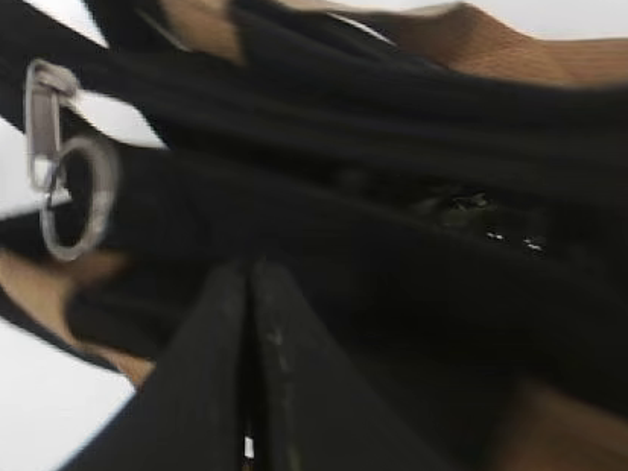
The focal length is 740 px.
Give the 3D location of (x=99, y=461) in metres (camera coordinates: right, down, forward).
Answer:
(-0.020, 0.021, 0.070)

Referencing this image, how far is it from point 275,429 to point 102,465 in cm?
1.8

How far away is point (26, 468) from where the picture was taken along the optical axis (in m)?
0.45

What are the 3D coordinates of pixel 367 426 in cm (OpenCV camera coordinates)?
(0.5, 1.9, 7.9)

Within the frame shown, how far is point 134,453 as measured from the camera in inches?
2.81

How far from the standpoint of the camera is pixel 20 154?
0.52m

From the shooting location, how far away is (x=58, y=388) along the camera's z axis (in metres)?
0.45

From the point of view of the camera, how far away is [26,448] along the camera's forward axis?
45.1 centimetres

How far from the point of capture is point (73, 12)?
524mm

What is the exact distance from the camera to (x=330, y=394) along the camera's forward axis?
84mm

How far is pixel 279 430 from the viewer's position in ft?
0.26

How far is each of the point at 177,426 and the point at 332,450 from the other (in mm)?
16

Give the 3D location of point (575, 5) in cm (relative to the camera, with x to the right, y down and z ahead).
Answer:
(12.3, -10.9, 35.6)

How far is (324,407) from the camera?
0.08 metres

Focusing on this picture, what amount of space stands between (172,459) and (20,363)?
0.44m
